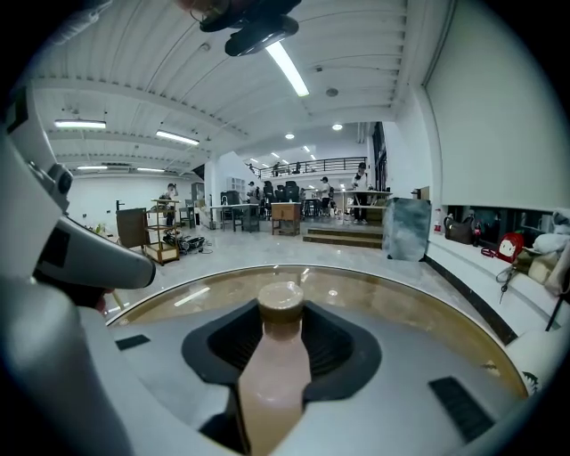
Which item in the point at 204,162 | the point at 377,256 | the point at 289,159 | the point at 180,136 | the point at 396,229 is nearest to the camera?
the point at 396,229

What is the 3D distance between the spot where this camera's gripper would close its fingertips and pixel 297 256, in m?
1.616

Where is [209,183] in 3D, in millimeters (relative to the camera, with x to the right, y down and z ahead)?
(-2632, -1662, 4183)

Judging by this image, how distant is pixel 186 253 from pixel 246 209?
6.831ft

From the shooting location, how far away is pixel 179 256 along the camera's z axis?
159.7cm

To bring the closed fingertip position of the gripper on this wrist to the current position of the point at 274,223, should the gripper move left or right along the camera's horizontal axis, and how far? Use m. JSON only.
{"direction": "left", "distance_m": 0.263}

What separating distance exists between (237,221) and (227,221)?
0.343 metres

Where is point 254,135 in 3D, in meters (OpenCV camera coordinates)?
(-0.859, -2.635, 3.198)

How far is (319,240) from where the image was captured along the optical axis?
2338 mm

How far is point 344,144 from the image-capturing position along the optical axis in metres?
4.546

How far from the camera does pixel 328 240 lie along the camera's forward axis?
226.8cm

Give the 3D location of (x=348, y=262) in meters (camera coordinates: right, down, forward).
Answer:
(0.725, 0.352, 1.450)

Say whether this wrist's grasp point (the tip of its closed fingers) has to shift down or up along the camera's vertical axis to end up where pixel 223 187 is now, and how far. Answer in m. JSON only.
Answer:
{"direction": "up", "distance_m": 1.587}

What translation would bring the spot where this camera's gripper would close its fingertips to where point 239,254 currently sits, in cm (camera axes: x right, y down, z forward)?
(-63.6, 26.0, 169.1)

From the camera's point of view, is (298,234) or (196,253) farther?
(298,234)

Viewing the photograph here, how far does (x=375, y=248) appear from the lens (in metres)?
1.919

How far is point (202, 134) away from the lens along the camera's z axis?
111.96 inches

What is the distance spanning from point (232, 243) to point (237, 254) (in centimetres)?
64.2

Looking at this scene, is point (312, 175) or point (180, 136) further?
point (312, 175)

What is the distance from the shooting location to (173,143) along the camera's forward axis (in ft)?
8.980

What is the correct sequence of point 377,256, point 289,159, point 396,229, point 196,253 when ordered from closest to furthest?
point 396,229 < point 377,256 < point 196,253 < point 289,159

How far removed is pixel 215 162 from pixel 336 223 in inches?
165.54

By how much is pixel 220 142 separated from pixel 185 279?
3936 millimetres

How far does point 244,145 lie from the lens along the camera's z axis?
11.738ft

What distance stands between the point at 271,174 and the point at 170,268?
4.901 metres

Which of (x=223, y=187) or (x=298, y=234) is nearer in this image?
(x=298, y=234)

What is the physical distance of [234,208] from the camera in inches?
148.26
